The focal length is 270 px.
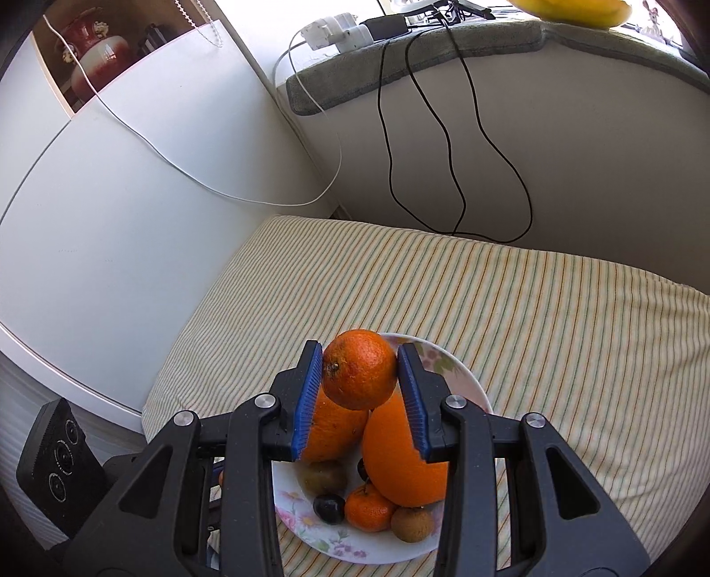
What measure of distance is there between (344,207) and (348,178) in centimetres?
11.1

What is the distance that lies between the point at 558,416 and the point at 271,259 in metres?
0.38

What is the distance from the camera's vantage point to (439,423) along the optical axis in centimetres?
7.0

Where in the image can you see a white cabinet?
[111, 200]

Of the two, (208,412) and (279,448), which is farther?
(208,412)

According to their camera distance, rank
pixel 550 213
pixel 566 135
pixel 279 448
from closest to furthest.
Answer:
pixel 279 448, pixel 566 135, pixel 550 213

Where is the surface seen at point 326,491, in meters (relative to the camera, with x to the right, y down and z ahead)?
(-0.022, 0.148, 0.148)

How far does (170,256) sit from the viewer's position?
0.36 m

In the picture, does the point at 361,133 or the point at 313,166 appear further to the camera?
the point at 313,166

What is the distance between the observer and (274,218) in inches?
17.96

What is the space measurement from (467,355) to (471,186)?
255mm

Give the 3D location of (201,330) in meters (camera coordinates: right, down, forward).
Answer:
(-0.233, 0.074, 0.354)

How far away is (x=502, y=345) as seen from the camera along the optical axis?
0.18 meters

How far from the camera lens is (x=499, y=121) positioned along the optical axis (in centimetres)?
24.3

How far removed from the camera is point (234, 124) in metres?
0.38

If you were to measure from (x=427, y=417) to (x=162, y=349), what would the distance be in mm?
479

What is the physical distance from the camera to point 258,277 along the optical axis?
1.208ft

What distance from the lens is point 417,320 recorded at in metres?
0.22
